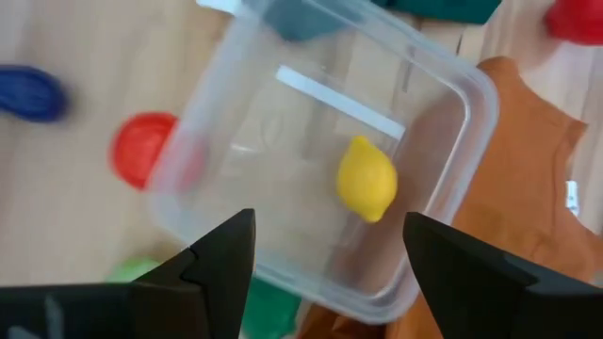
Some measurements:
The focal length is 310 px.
> Is the arm lined up on the yellow toy lemon located at (366,177), give or take 0.8 inches?
[A] Yes
[B] No
[B] No
> How far does the arm still need to advance before the fingertips are even with the yellow toy lemon located at (366,177)?
[A] 4.2 inches
[B] 1.0 inches
[C] 2.0 inches
[D] 8.8 inches
[A] 4.2 inches
